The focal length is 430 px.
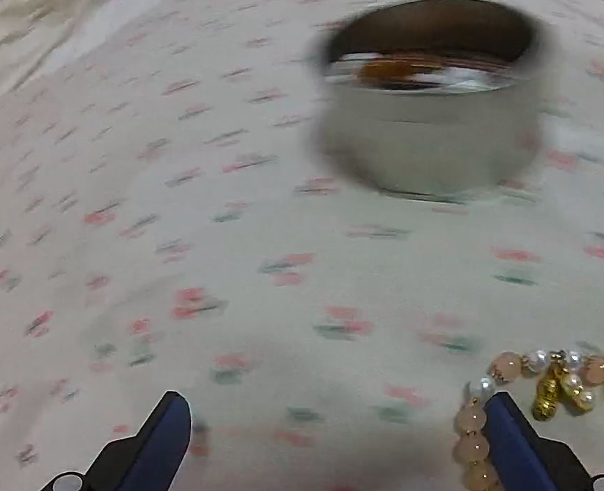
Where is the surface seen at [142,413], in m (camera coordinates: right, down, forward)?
(-0.061, 0.062, 0.145)

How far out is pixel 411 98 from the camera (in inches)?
5.06

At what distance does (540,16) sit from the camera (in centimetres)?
20.6

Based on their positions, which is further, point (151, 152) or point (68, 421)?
point (151, 152)

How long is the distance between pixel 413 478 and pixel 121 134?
23.9 centimetres

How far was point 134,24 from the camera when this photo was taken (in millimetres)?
410

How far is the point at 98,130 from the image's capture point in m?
0.259

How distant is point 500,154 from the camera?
142 mm

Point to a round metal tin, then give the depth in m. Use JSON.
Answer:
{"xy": [436, 98], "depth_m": 0.126}

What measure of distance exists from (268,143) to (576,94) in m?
0.152

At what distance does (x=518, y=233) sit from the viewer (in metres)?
0.134

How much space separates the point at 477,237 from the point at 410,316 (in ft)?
0.123

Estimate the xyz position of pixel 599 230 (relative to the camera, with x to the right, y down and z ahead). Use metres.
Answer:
(0.102, -0.008, 0.124)

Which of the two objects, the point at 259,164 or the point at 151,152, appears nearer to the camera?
the point at 259,164

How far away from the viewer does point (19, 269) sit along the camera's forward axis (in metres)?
0.208

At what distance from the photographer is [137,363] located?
0.157 meters

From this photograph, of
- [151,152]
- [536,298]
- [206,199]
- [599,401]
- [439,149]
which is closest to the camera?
[599,401]

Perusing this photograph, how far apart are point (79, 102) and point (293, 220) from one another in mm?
270
